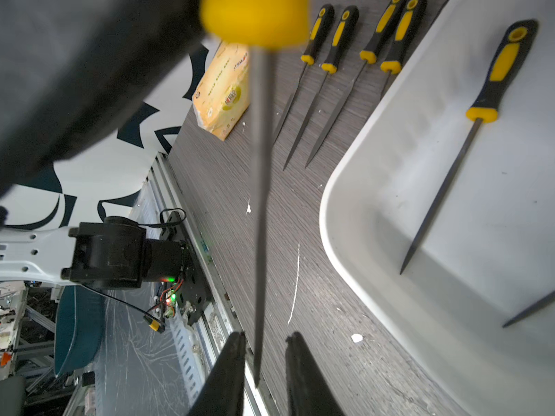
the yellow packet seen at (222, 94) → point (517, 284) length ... 35.7 cm.
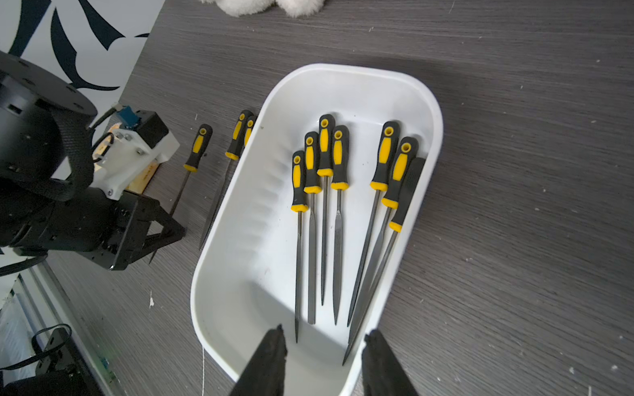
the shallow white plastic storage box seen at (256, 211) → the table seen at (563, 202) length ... 25.6 cm.
